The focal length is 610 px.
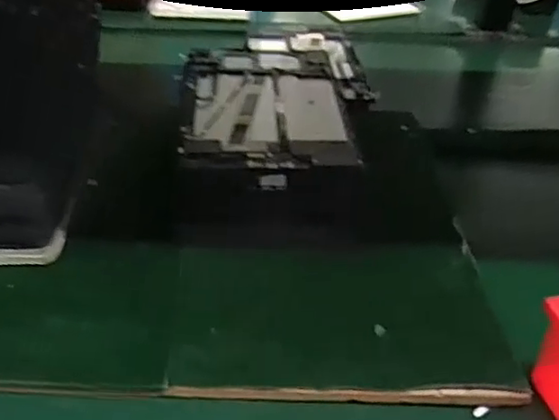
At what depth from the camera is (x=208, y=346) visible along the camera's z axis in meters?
0.423

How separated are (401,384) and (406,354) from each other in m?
0.027

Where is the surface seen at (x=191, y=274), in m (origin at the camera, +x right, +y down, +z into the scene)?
(-0.069, 0.050, 0.476)

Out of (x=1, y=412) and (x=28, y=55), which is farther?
(x=28, y=55)

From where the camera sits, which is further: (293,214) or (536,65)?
(536,65)

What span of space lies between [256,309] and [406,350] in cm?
11.0

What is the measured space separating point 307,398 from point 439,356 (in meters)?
0.098

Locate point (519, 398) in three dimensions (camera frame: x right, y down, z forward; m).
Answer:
(0.155, 0.122, 0.404)

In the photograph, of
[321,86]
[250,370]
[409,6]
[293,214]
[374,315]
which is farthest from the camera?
[409,6]

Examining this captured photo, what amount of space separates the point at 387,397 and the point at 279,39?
0.646 m

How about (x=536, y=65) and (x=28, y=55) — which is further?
(x=536, y=65)

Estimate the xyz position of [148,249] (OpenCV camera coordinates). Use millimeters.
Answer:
(-110, 33, 507)

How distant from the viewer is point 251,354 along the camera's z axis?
0.420 m

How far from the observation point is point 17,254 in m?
0.477

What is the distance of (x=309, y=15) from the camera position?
1022 mm

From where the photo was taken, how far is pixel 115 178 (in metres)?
0.591

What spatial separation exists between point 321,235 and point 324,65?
22.5 centimetres

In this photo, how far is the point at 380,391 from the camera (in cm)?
40.5

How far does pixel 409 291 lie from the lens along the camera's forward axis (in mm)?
477

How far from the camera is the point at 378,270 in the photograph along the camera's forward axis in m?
0.498

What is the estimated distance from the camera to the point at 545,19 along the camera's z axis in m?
1.128

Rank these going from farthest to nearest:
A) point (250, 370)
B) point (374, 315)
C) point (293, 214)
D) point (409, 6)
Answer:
point (409, 6)
point (293, 214)
point (374, 315)
point (250, 370)

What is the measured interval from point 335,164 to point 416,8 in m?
0.719
